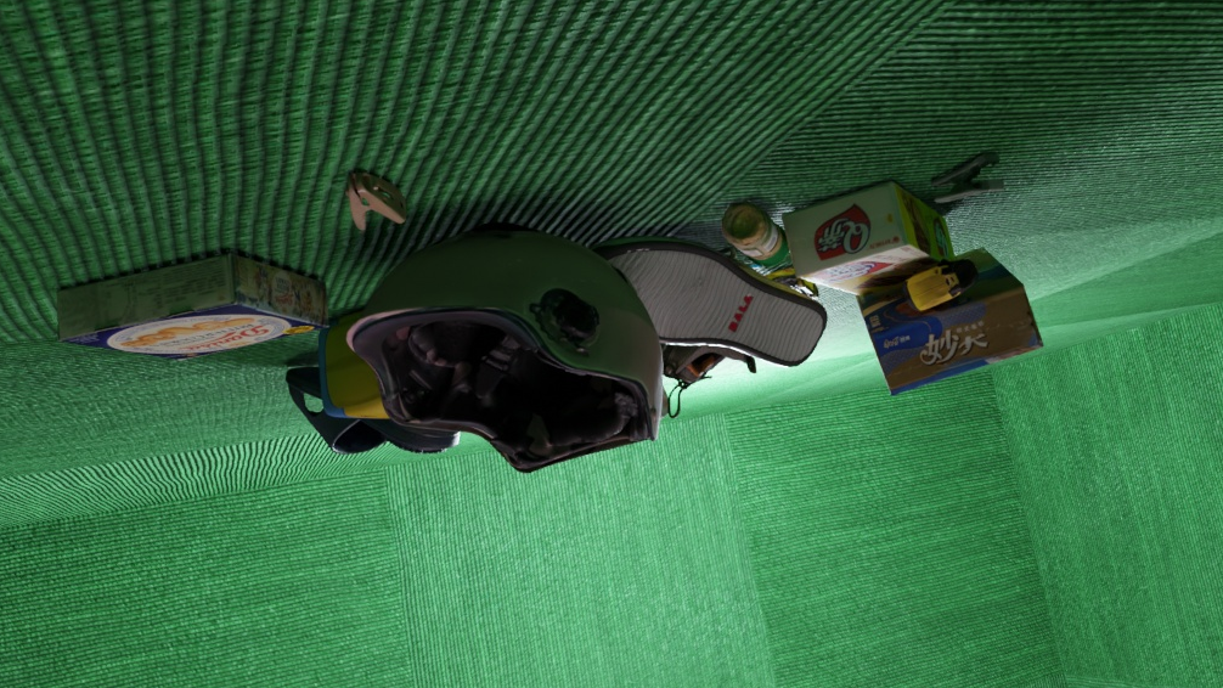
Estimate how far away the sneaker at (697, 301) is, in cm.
106.0
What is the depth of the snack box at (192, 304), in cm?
87.4
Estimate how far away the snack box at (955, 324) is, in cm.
115.8
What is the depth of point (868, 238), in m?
1.052
